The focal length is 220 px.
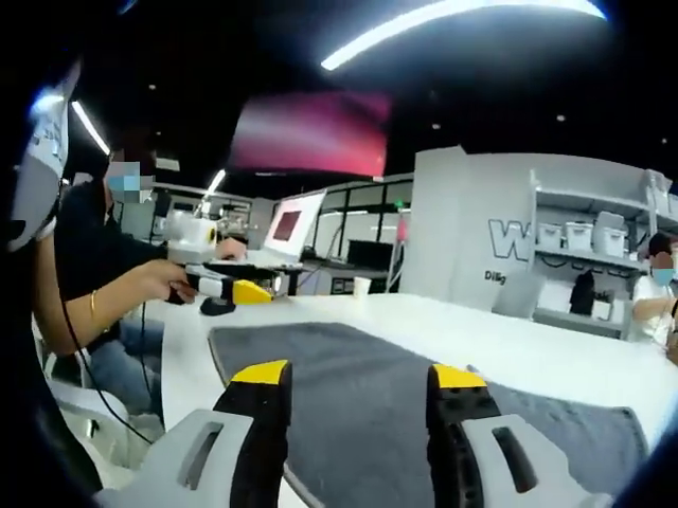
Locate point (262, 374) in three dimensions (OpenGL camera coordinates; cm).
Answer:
(-4.2, -5.2, -9.1)

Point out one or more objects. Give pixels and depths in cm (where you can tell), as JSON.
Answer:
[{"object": "towel", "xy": [350, 344], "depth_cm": 43.3}, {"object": "black mouse", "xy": [217, 307], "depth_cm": 46.5}, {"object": "white chair", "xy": [74, 403]}]

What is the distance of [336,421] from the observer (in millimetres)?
201

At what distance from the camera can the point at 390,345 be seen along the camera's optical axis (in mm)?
452

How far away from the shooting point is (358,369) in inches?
12.98

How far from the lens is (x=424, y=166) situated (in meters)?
2.934

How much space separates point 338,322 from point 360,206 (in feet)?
13.978

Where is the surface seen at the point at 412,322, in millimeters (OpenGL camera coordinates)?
(194, -188, -679)

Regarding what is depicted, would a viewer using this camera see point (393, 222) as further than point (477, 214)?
Yes

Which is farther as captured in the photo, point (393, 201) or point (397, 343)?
point (393, 201)

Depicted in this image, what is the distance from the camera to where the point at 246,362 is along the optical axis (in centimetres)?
29.3

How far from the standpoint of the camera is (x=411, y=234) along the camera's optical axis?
302.7 cm

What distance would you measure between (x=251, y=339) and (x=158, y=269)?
21.5 cm

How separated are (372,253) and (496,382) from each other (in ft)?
11.488

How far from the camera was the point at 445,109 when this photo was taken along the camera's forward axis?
1.945 meters

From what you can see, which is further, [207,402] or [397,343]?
[397,343]

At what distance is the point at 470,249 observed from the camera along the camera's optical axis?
2.581 metres

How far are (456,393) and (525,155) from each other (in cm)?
329.1
